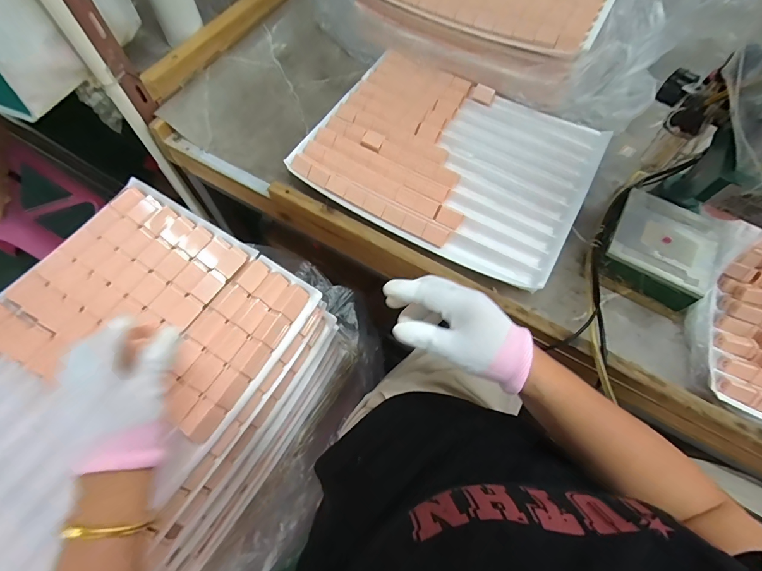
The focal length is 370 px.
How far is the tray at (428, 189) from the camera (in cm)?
55.4
